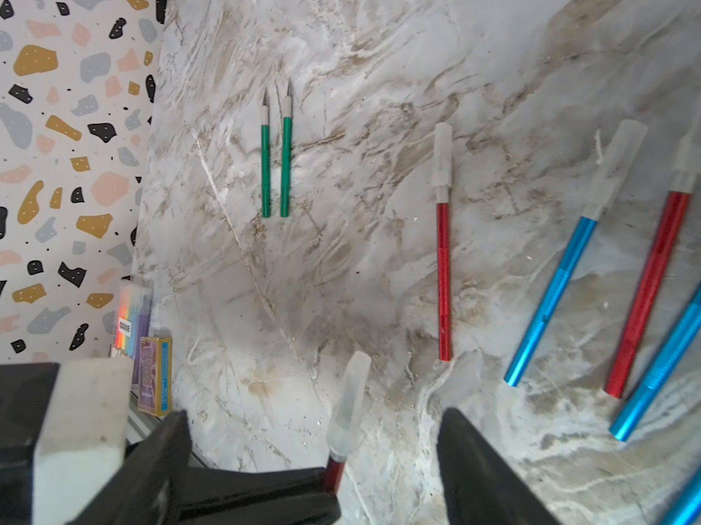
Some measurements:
Would a move to the left bring the gripper in line with the translucent white protective cap at 694,153?
Options: No | Yes
No
From the fingertips, how far forward (along the gripper axis) is the translucent white protective cap at 694,153?
Options: 4.4 centimeters | 2.0 centimeters | 0.9 centimeters | 9.6 centimeters
9.6 centimeters
Please report the up or down distance, in the wrist camera image, between the gripper's pointing line and the translucent white protective cap at 694,153.
Options: 3.9 centimeters down | 3.9 centimeters up
3.9 centimeters up
